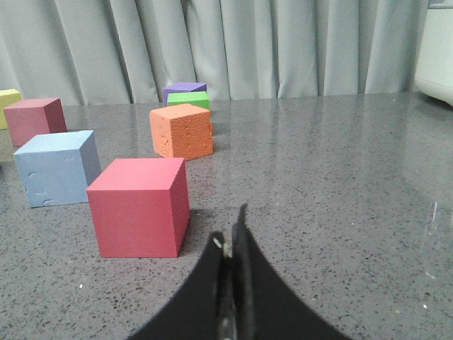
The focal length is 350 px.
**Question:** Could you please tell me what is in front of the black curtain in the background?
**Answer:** The curtain is white, not black.

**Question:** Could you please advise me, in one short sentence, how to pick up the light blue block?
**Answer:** Grip it gently but firmly on two opposite sides and lift it straight up.

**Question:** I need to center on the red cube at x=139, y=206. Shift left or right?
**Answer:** left

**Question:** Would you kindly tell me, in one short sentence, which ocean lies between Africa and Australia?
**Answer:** The Indian Ocean lies between Africa and Australia.

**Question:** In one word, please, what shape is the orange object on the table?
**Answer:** Cube

